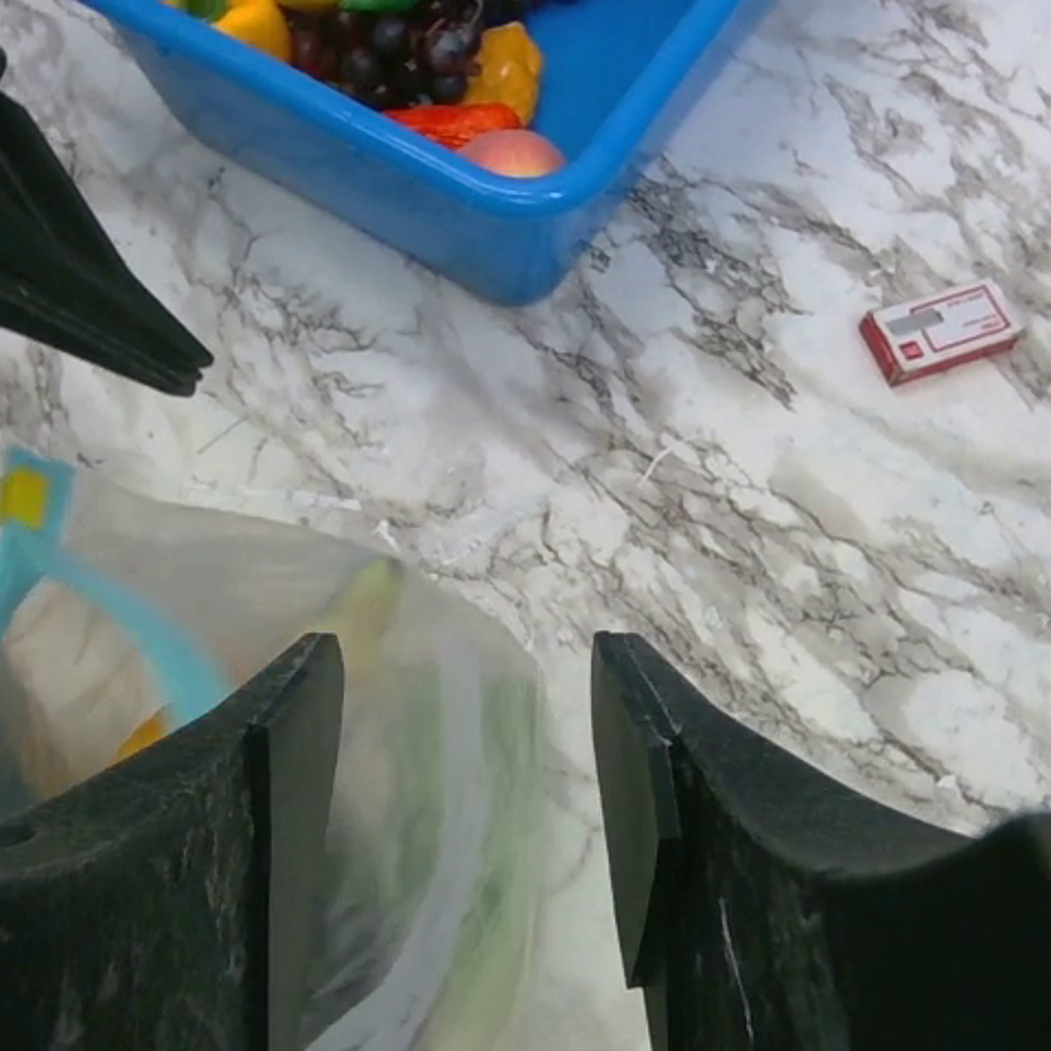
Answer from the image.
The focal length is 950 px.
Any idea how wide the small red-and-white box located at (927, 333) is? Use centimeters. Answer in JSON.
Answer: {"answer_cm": 3.9}
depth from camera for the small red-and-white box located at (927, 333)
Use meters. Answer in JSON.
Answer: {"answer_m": 0.469}
